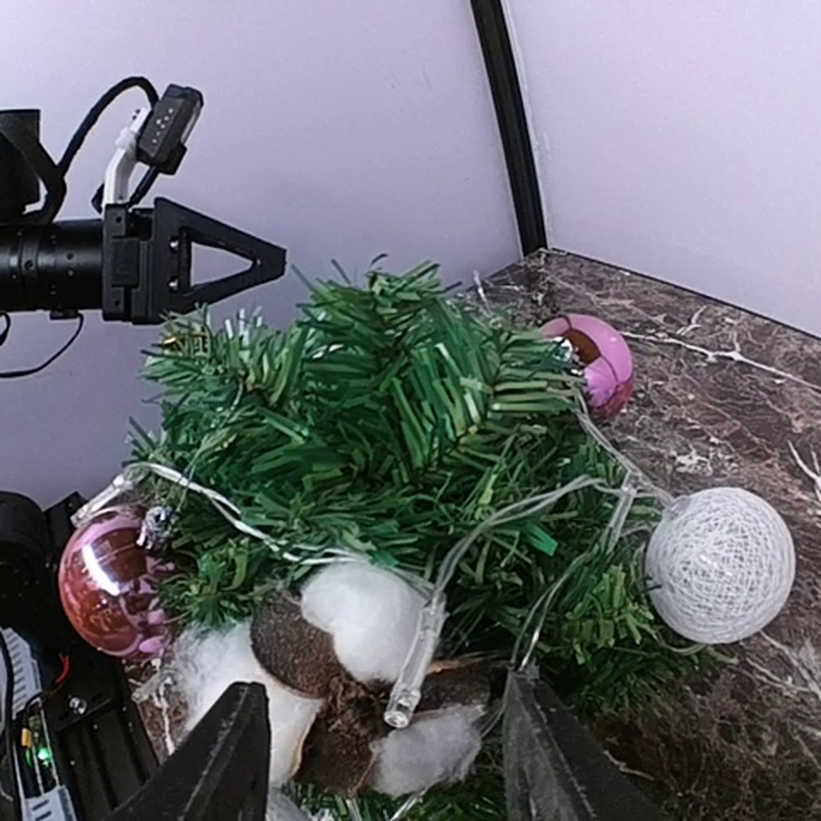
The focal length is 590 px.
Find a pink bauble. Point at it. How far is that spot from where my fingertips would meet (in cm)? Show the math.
Where the fingertips would meet: at (386, 709), depth ≈ 9.4 cm
Pink bauble: at (602, 351), depth ≈ 21.8 cm
Ahead = object depth - fingertip depth = 21.8 - 9.4 = 12.4 cm
Right of the fingertips ≈ 8.5 cm
Down from the fingertips ≈ -7.6 cm
Total distance = √(ahead² + right² + down²) = √(12.4² + 8.5² + (-7.6)²) = 16.8 cm
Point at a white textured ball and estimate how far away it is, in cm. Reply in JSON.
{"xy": [720, 555], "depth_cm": 14.4}
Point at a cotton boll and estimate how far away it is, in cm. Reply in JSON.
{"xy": [353, 599], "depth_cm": 11.8}
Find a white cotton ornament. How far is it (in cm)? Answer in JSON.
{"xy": [216, 659], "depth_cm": 12.4}
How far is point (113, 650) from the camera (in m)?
0.150
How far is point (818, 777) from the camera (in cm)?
22.0
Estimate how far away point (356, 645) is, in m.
0.115
